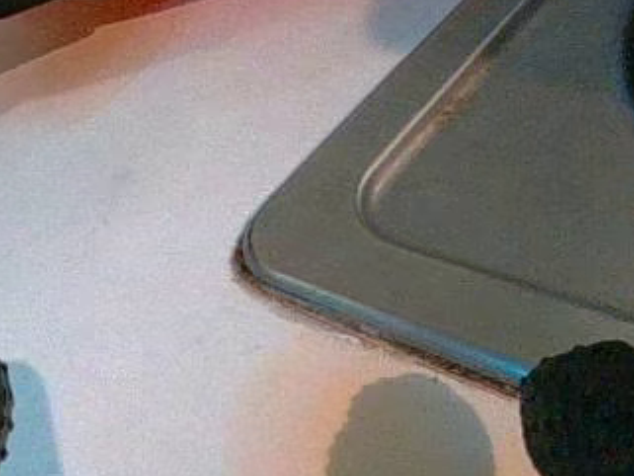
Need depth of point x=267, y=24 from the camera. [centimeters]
27.0

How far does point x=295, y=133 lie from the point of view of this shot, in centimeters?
21.9

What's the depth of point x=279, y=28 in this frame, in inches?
10.4

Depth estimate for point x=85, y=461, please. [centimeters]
16.0

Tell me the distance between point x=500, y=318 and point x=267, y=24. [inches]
6.1

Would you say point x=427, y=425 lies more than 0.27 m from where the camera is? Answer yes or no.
no

